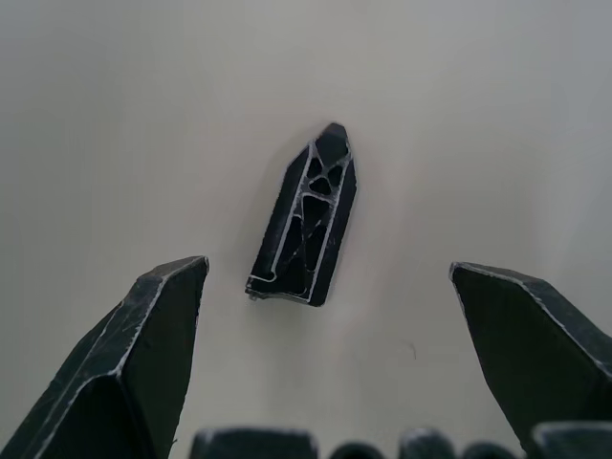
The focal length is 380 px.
How much depth separates the surface at <585, 376> from the surface at <462, 276>? [inches]
=> 1.5
Could you estimate how far the surface at <597, 331> is from the camera? [inches]
=> 2.5
Camera-wise, the surface at <345, 216> or the surface at <534, 293>, which is closer?
=> surface at <534, 293>
Please report the distance between the lens and the surface at <172, 294>. [inches]
=> 3.0
Give the depth of the surface at <162, 290> relative to the camera. [inches]
=> 2.8
What is the distance between the surface at <585, 376> and the surface at <462, 276>, measured point to point? [inches]
=> 1.6
